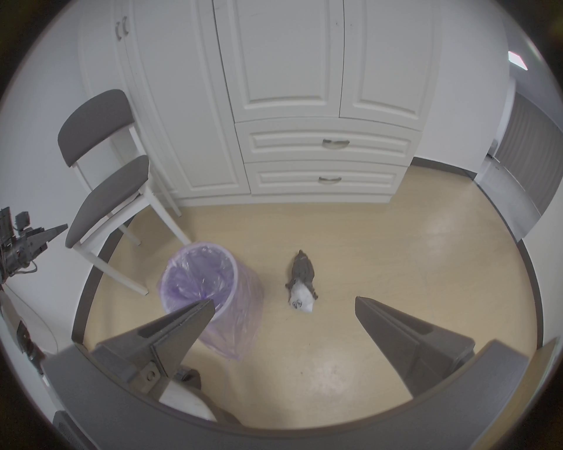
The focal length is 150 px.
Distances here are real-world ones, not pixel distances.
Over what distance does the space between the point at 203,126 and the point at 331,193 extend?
0.681 meters

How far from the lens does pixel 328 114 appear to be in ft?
1.544

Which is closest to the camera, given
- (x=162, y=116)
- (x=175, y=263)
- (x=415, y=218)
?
(x=175, y=263)

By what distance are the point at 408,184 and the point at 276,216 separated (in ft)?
3.351

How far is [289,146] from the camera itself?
578mm

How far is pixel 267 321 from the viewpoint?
0.478 meters

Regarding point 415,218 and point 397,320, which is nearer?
point 397,320

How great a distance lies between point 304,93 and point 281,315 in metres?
0.779

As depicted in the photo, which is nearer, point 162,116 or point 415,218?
point 162,116

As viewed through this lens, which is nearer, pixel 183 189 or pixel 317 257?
pixel 317 257

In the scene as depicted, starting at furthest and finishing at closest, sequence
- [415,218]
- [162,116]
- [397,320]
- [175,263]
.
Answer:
[415,218]
[162,116]
[175,263]
[397,320]

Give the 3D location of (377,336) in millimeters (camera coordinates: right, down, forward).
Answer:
(53, 61, 63)

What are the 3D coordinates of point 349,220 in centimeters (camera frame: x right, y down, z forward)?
(34.9, -2.7, 74.1)

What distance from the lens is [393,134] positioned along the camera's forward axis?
1.574 feet

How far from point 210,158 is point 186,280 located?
0.530 m

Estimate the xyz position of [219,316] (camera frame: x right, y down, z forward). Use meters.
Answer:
(-0.135, 0.198, 0.287)

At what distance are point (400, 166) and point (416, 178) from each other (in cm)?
66.0

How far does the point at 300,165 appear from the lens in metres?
0.645

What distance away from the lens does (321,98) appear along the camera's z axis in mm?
428

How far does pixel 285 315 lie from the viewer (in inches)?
19.19

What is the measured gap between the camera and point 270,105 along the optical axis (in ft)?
1.505

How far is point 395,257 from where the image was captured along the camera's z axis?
585 mm

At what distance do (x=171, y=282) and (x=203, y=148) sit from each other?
0.555 meters
